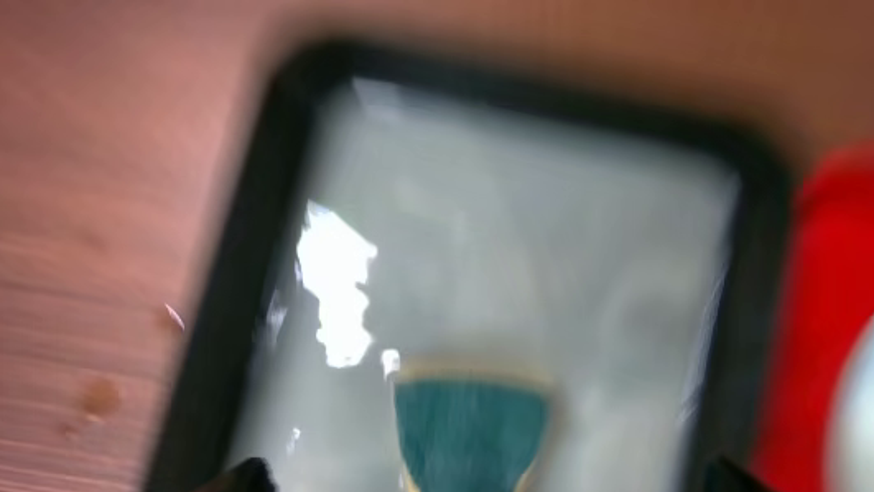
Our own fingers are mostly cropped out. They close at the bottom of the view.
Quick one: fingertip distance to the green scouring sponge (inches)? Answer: 3.3 in
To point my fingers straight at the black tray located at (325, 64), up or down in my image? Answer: Up
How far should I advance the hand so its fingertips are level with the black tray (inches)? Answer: 5.9 in
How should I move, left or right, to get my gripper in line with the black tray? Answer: Left
